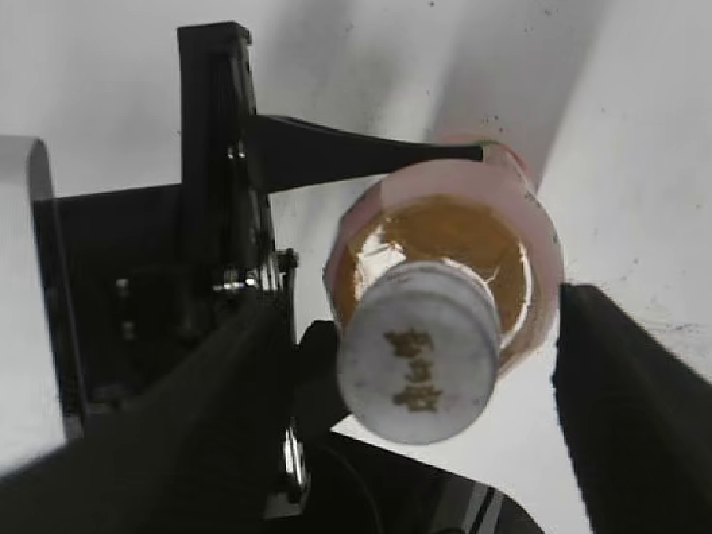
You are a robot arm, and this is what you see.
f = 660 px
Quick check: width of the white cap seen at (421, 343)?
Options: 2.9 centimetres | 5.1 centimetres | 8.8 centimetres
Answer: 2.9 centimetres
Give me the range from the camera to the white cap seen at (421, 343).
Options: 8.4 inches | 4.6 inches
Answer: 4.6 inches
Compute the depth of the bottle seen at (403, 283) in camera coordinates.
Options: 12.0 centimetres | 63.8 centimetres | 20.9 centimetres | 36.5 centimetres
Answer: 12.0 centimetres
